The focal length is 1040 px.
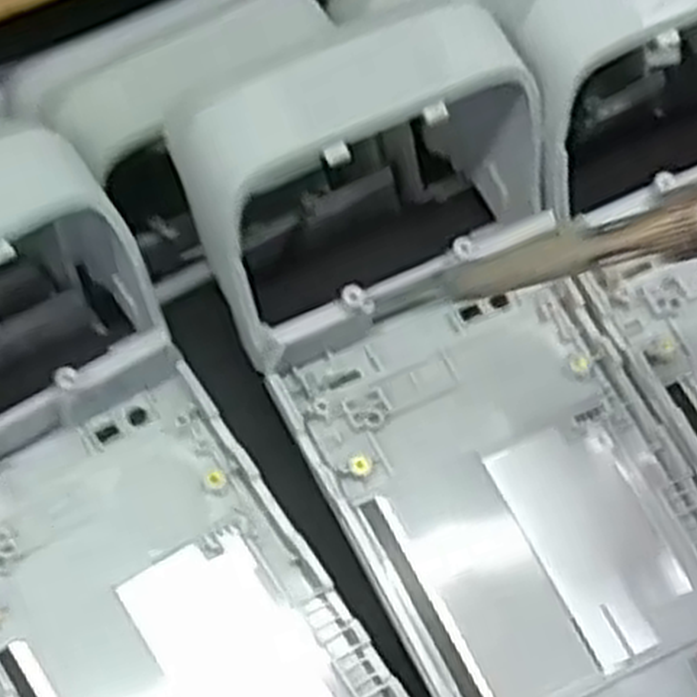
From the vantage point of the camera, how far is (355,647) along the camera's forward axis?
231 millimetres

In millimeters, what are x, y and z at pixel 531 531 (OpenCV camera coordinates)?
(43, 43, 249)

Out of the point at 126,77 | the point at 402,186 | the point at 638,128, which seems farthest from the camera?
the point at 638,128

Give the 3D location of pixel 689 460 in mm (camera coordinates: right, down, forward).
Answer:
(81, 28, 261)

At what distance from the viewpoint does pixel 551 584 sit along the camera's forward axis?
24.5 cm

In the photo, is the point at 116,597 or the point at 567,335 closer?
the point at 116,597

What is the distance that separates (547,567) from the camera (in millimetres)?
246

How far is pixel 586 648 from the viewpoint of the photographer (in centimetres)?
24.0

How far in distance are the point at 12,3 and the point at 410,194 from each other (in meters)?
0.12

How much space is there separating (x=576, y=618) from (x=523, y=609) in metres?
0.01

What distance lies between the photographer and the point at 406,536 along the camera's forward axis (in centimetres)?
24.6

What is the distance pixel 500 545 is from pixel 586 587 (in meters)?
0.02

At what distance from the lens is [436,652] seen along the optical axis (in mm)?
234

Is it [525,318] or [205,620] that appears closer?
[205,620]

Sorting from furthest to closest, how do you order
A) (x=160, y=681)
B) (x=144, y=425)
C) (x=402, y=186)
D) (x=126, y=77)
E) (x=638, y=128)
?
(x=638, y=128)
(x=402, y=186)
(x=126, y=77)
(x=144, y=425)
(x=160, y=681)

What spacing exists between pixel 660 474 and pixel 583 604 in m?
0.04

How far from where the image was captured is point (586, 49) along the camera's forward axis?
257 mm

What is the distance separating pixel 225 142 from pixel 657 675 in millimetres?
153

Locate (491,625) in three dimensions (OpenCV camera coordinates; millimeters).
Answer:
(33, 64, 241)

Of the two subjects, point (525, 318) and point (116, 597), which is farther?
point (525, 318)

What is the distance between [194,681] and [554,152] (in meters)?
0.15

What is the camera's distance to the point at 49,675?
0.726 ft

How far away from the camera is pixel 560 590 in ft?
0.80
